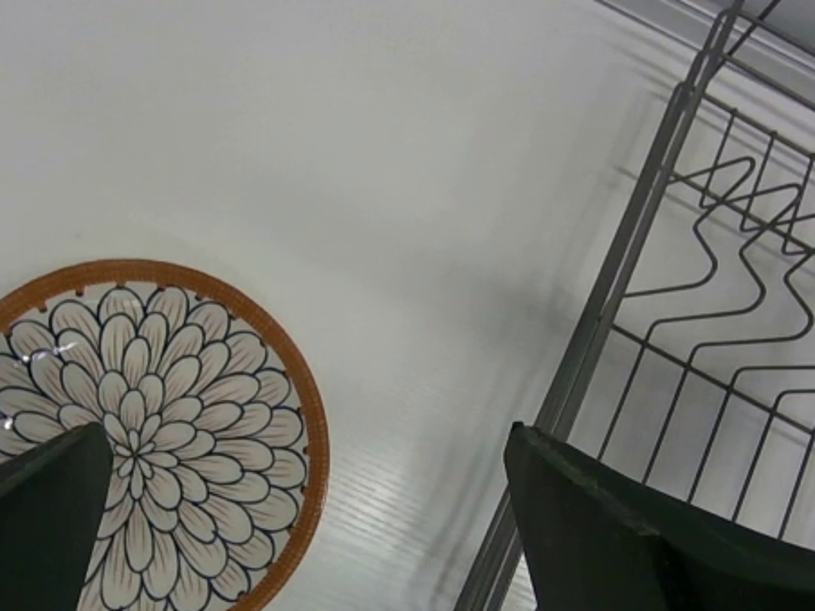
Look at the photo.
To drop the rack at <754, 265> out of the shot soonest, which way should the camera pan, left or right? left
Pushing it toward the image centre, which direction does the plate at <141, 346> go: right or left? right
